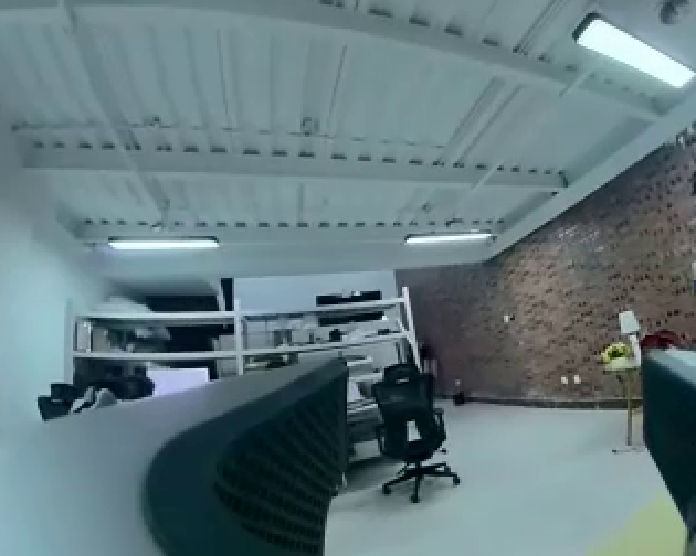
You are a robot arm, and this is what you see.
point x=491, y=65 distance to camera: 152 centimeters.
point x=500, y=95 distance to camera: 197 centimeters.
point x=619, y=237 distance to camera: 242 centimeters.
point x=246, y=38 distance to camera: 165 centimeters.
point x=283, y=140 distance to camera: 254 centimeters.
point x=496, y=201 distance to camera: 371 centimeters.
